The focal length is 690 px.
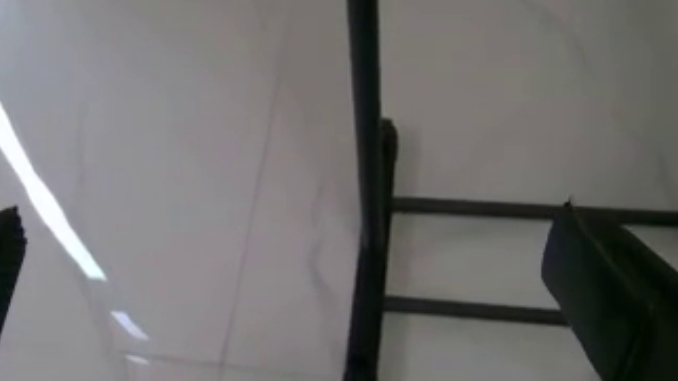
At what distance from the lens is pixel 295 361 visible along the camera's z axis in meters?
0.811

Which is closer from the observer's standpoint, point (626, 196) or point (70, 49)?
point (626, 196)

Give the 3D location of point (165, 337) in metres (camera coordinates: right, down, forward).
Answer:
(-0.218, 0.186, 0.830)

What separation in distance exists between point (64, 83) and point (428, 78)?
57.6cm

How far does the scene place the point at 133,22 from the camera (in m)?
1.151

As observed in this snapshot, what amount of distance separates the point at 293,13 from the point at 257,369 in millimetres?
603

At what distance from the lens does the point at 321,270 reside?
2.884ft

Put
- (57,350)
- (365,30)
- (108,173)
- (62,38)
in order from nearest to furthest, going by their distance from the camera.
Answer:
(365,30) < (57,350) < (108,173) < (62,38)

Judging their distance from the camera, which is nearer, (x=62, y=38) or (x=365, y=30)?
(x=365, y=30)

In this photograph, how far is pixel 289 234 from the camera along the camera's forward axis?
90.9 centimetres

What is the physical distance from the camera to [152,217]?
0.932 metres

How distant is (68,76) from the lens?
1088mm

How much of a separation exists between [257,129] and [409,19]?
30.3 cm

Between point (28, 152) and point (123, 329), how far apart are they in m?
0.355

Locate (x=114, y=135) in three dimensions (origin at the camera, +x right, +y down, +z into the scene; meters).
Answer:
(-0.342, -0.084, 1.017)

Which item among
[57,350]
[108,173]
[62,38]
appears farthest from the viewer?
[62,38]

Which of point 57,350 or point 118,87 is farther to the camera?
point 118,87

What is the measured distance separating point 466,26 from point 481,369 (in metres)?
0.544

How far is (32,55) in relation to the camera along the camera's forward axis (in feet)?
3.675

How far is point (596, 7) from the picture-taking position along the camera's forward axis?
1.108 metres

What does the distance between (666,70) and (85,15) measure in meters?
0.907

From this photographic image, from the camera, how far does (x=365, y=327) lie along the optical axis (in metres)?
0.803

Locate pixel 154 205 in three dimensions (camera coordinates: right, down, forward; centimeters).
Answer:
(-26.0, 2.0, 94.3)
